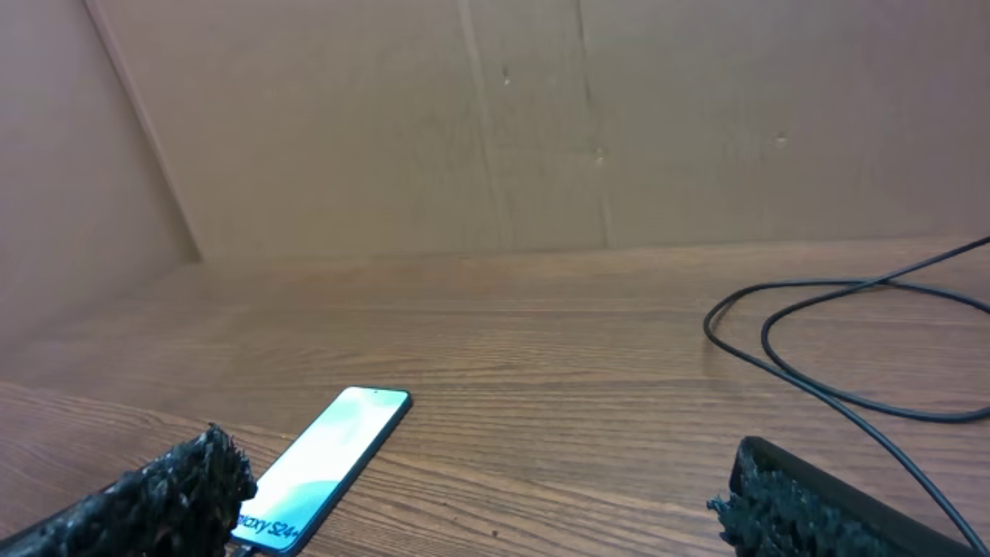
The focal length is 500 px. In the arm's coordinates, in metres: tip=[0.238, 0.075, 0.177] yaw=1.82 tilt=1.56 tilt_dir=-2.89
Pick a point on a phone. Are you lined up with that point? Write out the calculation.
Phone: at (303, 485)
Going straight down, the gripper lands: below the image
Offset right in the image ≈ -0.178 m
Offset up in the image ≈ 0.190 m
Image right, in the arm's axes = (cos(yaw), sin(yaw)) = (cos(1.82), sin(1.82)) = (-0.247, 0.969)
Image up, in the arm's axes = (-sin(yaw), cos(yaw)) = (-0.969, -0.247)
Move = offset right × image right + offset up × image up = -0.178 × (-0.247, 0.969) + 0.190 × (-0.969, -0.247) = (-0.140, -0.219) m
Target = tip + move = (0.238, 0.075) + (-0.140, -0.219) = (0.098, -0.144) m
Length of the move = √((-0.140)² + (-0.219)²) = 0.260 m
Lined up (within 0.02 m)? 0.260 ≥ 0.02, so no
